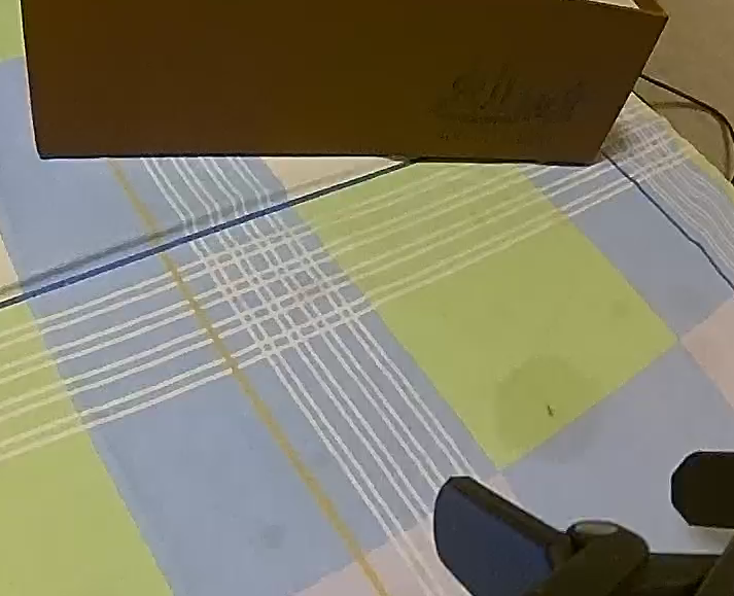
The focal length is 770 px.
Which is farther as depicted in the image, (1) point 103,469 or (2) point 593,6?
(2) point 593,6

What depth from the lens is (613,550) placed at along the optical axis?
0.094 meters

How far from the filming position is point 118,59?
0.339 metres

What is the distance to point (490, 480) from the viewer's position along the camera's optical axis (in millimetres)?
330

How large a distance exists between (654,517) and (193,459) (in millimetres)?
215

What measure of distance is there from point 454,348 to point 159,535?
0.166 m

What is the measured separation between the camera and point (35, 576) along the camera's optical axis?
255mm

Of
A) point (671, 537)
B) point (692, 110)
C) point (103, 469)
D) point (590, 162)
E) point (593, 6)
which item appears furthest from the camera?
point (692, 110)

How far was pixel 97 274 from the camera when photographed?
0.346m

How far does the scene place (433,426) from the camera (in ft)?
1.117

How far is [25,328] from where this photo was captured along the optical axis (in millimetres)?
319

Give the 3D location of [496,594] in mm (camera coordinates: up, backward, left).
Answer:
(-47, -117, -23)

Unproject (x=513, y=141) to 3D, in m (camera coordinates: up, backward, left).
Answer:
(0.092, -0.450, -0.090)

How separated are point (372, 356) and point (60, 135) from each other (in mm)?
195

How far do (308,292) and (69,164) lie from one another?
146 mm

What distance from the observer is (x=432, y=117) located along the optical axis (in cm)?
42.1

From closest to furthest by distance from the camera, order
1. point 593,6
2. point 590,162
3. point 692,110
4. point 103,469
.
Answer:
1. point 103,469
2. point 593,6
3. point 590,162
4. point 692,110

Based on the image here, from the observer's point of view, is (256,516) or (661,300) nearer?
(256,516)

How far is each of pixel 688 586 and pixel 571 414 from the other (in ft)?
0.917

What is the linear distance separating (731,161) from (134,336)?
905 mm

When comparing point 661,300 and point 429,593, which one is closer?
point 429,593

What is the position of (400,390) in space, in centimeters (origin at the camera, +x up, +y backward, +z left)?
(-4.2, -34.8, -1.6)

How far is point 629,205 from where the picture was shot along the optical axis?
47.0cm
